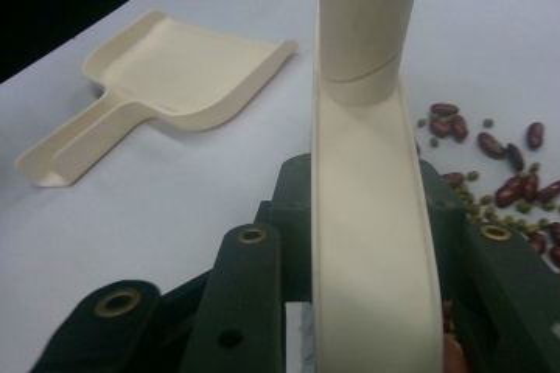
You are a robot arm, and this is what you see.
From the lens, the dustpan handle at [56, 162] is about 0.214 m away.
The real-world width of the dustpan handle at [56, 162] is close to 0.032 m.
The longest side of the dustpan handle at [56, 162] is approximately 0.085 m.
